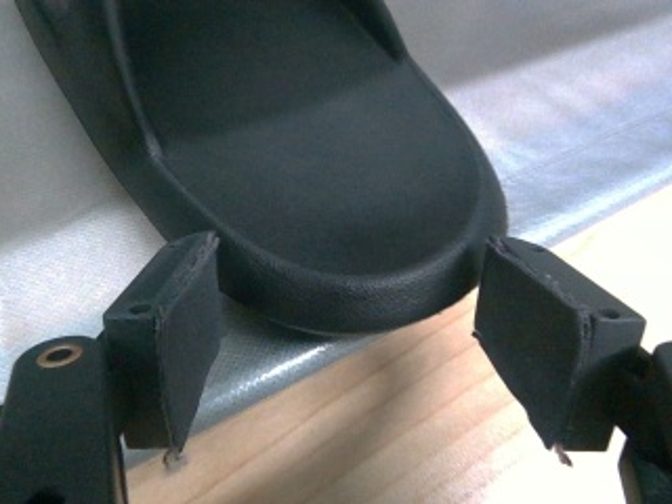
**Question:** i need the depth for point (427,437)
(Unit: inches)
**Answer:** 4.6 in

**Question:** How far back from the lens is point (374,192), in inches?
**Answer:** 4.7 in

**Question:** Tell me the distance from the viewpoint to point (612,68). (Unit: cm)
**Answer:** 20.9 cm

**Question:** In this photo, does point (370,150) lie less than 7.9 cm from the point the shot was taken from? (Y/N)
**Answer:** N

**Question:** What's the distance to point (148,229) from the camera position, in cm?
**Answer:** 13.9 cm

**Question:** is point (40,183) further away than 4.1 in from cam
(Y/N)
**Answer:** Y

